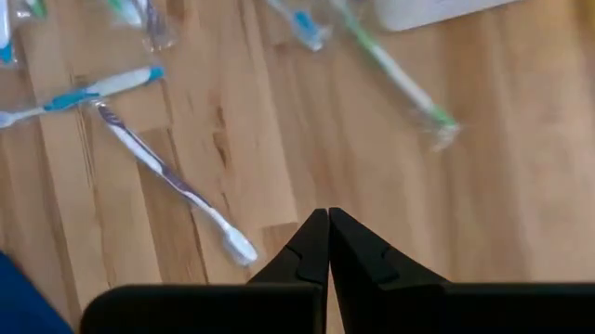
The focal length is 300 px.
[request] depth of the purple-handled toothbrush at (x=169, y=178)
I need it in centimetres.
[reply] 25.3 centimetres.
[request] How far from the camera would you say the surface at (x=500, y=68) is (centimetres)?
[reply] 21.7 centimetres.
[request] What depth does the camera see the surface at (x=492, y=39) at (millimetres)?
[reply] 217 millimetres.
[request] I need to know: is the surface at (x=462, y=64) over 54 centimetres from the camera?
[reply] No.
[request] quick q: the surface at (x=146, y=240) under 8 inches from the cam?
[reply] No.
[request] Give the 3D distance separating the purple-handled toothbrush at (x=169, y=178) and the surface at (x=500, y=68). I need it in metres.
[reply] 0.271 metres.
